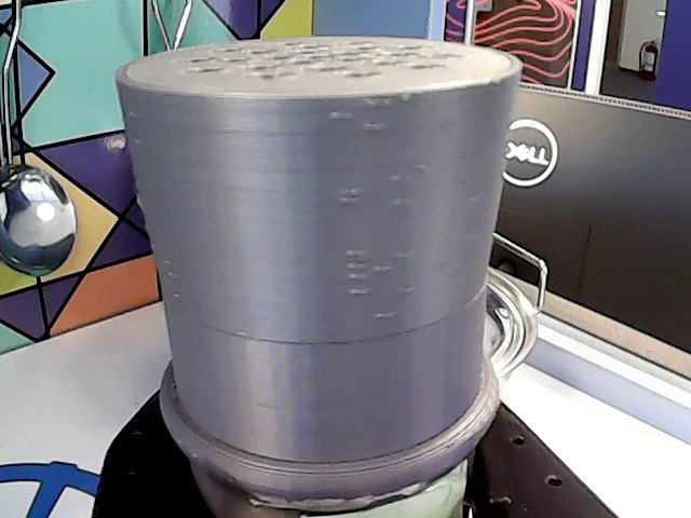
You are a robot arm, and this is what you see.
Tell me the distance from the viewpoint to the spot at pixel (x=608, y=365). 24.1 cm.
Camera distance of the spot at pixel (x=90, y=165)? 25.5 cm.
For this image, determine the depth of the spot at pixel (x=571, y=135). 53.9 cm.
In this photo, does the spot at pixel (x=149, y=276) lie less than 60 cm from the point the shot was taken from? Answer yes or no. Yes.
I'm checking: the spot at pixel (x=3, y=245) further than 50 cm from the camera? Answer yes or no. No.
